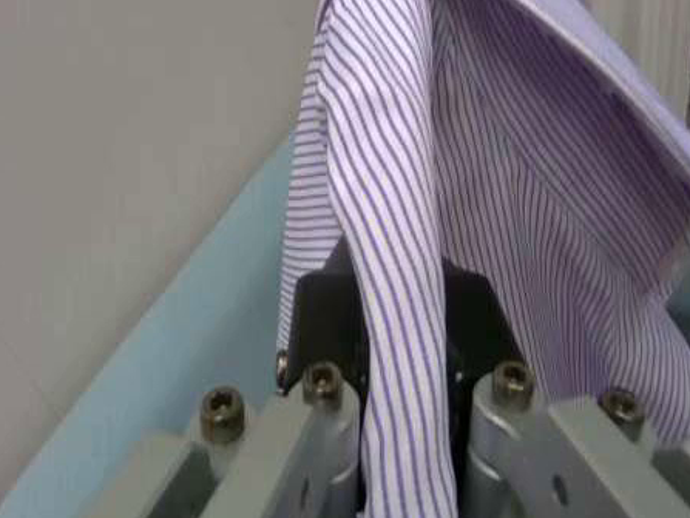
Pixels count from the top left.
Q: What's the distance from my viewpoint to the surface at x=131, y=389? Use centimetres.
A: 56.5 centimetres.
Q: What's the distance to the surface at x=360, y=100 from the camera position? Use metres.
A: 0.124 metres.
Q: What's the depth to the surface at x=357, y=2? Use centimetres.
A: 13.5 centimetres.
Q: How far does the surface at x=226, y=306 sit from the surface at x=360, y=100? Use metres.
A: 0.548 metres.
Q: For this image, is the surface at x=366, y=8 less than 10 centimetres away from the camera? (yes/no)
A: No.
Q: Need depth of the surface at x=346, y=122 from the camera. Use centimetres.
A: 12.2 centimetres.
